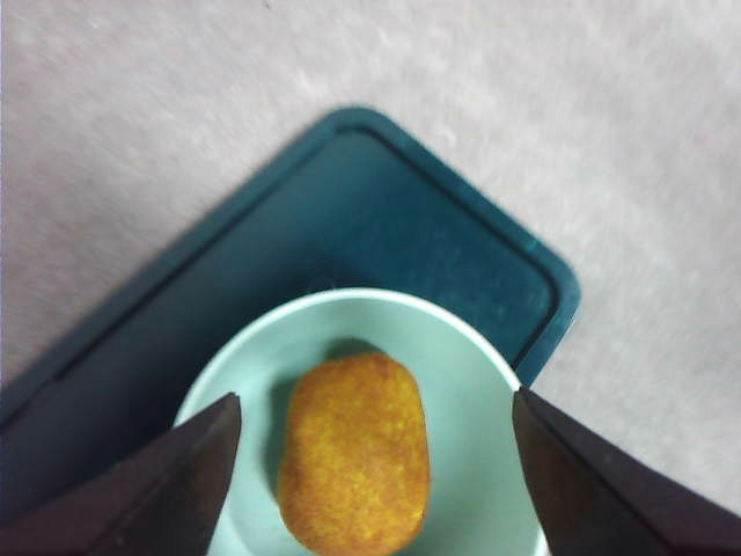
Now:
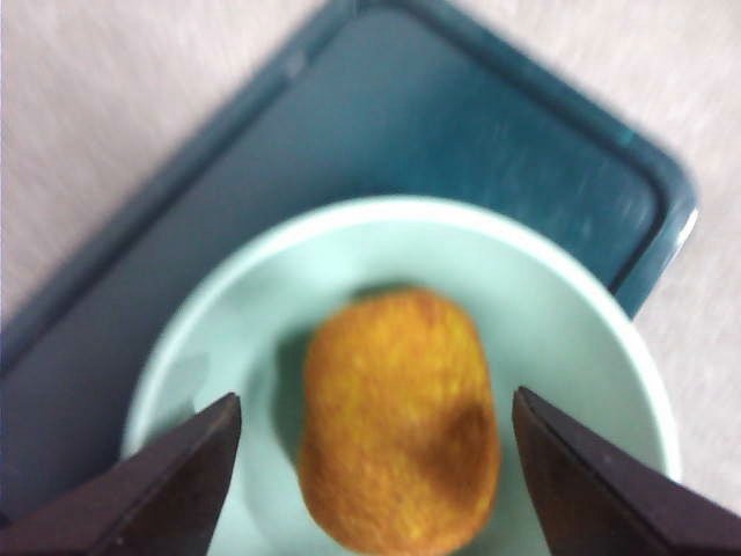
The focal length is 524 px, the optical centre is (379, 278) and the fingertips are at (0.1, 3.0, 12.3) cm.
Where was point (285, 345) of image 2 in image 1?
[271, 391]
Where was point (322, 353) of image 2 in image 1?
[304, 395]
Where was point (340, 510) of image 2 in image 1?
[313, 516]
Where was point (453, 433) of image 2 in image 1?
[398, 459]
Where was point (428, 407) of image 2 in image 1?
[381, 439]
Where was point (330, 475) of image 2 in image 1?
[306, 489]
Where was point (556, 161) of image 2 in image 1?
[480, 259]
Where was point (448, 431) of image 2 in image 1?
[395, 457]
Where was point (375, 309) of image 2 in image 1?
[345, 365]
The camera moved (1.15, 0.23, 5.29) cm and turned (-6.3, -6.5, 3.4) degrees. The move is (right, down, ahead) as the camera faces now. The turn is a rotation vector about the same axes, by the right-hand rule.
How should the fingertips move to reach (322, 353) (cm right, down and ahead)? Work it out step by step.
Match in image 1: (304, 395)
Lens distortion: small
With the camera's turn undone = (304, 395) rotated by (6.3, 6.5, -3.4) degrees = (370, 337)
Parallax in x = 370 - 322 = 48 px
Pixels from centre = 370 - 379 = -9 px
Depth = (focal length * move right - pixels from centre * move ahead) / parallax = (524 * 1.15 - (-9) * 5.29) / 48 = (602.6 - (-47.61)) / 48 = 650.21 / 48 = 13.5 cm
Right of the camera = (x - centre x) * depth / focal length = (322 - 379) * 13.5 / 524 = -1.5 cm
Down from the camera = (y - centre y) * depth / focal length = (353 - 278) * 13.5 / 524 = 1.9 cm
Offset = (right, down, depth) - fingertips = (-1.5, 1.9, 13.5) - (0.1, 3.0, 12.3) = (-1.6, -1.1, 1.2) cm
Would closing now pinch that exact spot? no
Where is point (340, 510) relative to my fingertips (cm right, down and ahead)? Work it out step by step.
Match in image 1: (313, 516)
Lens distortion: small
With the camera's turn undone = (313, 516) rotated by (6.3, 6.5, -3.4) degrees = (386, 450)
Parallax in y = 450 - 510 = -60 px
Pixels from centre = 450 - 278 = 172 px
Depth = (focal length * move down - pixels from centre * move ahead) / parallax = (524 * 0.23 - 172 * 5.29) / (-60) = (120.52 - 909.88) / (-60) = -789.36 / (-60) = 13.2 cm
Right of the camera = (x - centre x) * depth / focal length = (340 - 379) * 13.2 / 524 = -1.0 cm
Down from the camera = (y - centre y) * depth / focal length = (510 - 278) * 13.2 / 524 = 5.8 cm
Offset = (right, down, depth) - fingertips = (-1.0, 5.8, 13.2) - (0.1, 3.0, 12.3) = (-1.1, 2.8, 0.9) cm
Would closing now pinch that exact spot? no
